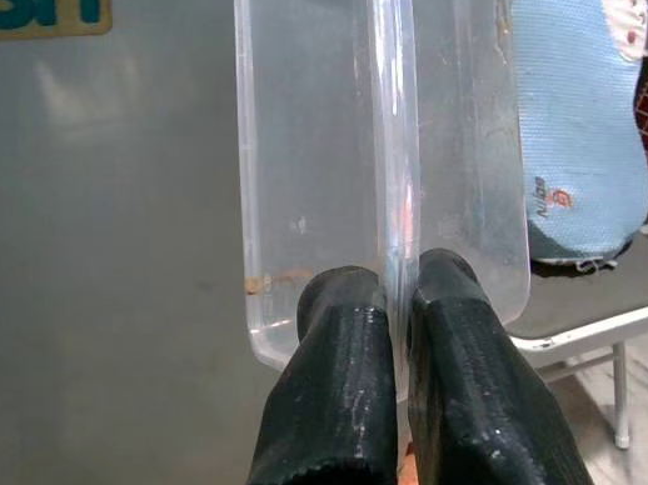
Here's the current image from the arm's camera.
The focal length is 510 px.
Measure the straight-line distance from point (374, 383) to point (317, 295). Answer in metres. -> Approximately 0.025 meters.
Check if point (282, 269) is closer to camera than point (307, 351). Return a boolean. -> False
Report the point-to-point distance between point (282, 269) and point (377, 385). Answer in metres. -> Roughly 0.090 meters.
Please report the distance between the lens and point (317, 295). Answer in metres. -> It's 0.085 meters away.
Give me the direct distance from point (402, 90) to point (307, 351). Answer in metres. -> Roughly 0.049 meters in a straight line.
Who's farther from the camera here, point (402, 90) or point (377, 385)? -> point (402, 90)
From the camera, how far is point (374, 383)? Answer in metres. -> Roughly 0.062 meters from the viewpoint.
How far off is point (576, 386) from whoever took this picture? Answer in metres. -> I'd say 0.992 meters.
